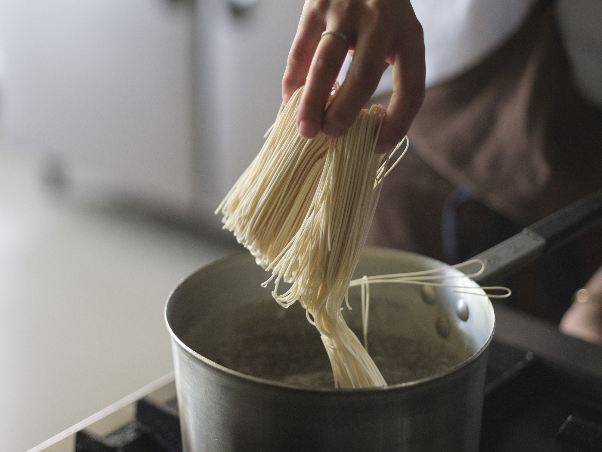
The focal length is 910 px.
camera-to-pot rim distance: 47.1 cm
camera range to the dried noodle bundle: 57.2 cm
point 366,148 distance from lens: 56.0 cm
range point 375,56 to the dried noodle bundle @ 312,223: 11.1 cm
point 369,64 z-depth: 53.5 cm
